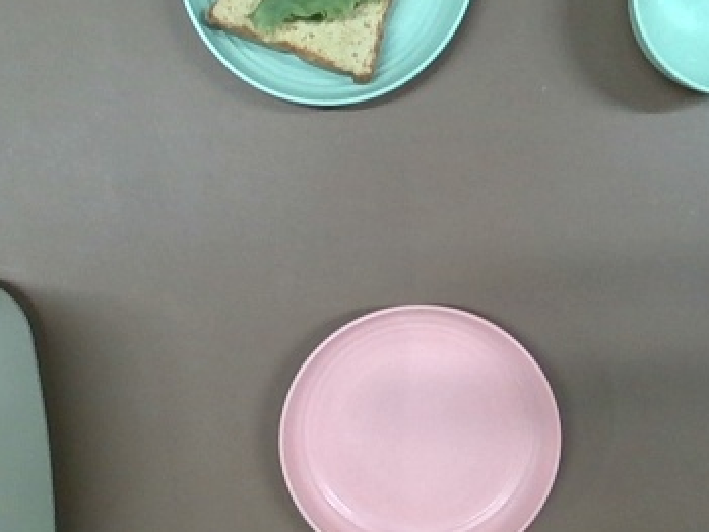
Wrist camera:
Question: I'd like the distance from the camera to the surface at (679,82). Give it in centimetres.
Answer: 51.2

Question: What is the depth value of the surface at (484,512) (centimetres)?
Answer: 56.9

Question: what depth is the surface at (498,61) at
Give it in centimetres.
Answer: 55.9

Question: How far is the surface at (551,116) from where the picture was taken (centimetres)?
Answer: 56.2

